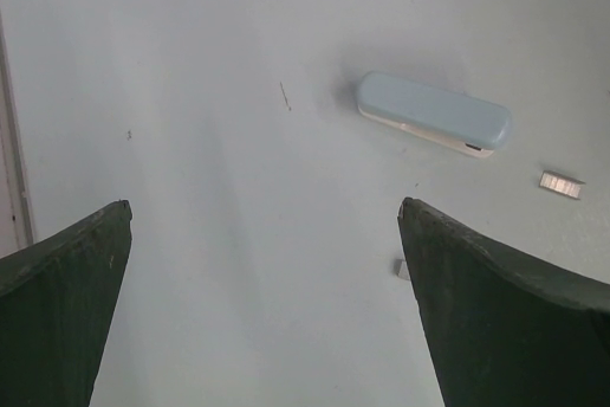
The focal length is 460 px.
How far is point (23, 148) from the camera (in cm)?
41.9
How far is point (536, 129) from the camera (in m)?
0.343
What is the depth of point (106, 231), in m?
0.128
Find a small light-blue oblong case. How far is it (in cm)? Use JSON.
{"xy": [433, 111], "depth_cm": 31.4}
